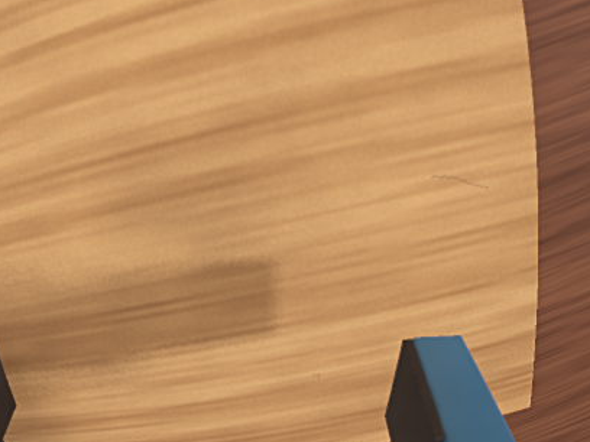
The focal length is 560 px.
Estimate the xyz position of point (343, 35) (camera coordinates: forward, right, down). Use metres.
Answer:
(0.104, 0.010, -0.036)

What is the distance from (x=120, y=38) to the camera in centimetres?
10.2

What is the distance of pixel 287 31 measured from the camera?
10.3 cm

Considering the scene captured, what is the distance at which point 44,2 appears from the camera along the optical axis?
97 millimetres

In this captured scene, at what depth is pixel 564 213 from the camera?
127 mm

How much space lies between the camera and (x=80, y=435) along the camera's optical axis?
0.504 feet

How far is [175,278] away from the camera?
0.128m

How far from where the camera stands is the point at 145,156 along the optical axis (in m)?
0.114

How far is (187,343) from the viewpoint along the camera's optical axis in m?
0.137

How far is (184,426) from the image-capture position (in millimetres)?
152
